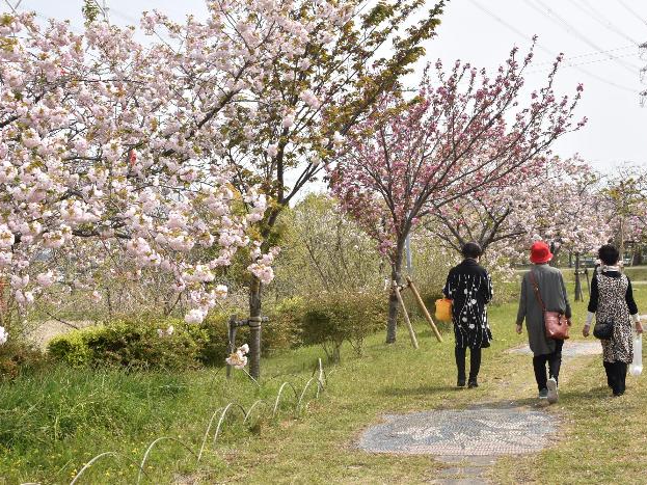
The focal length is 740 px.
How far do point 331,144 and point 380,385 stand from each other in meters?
3.27

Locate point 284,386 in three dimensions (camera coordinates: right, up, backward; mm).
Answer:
(-436, -1596, -8219)

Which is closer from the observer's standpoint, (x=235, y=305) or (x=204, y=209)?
(x=204, y=209)

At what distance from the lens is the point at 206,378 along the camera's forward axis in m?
9.70

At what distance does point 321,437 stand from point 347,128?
5058 mm

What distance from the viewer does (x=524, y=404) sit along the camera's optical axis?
7772 millimetres

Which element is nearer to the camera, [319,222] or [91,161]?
[91,161]

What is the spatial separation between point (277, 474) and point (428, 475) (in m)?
1.13

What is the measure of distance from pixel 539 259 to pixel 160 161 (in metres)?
4.18

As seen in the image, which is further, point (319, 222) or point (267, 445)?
point (319, 222)

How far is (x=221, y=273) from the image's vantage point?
1051 centimetres

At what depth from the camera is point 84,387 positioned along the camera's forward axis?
7.42 meters

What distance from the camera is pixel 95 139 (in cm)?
701

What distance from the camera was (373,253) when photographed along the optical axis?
25.8m

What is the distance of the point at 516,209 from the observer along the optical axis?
2112 cm

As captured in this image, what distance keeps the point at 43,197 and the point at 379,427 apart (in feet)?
12.3

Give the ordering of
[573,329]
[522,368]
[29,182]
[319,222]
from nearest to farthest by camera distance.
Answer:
[29,182] → [522,368] → [573,329] → [319,222]

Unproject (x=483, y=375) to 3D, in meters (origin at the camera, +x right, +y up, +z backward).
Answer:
(2.15, -1.78, -9.98)

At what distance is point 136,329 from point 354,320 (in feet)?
12.3

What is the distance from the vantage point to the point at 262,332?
52.9 ft

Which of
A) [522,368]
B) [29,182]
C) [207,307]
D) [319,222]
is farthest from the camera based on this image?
[319,222]

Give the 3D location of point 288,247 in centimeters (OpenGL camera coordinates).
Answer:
(-117, -17, -2463)

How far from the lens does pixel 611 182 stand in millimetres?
37209
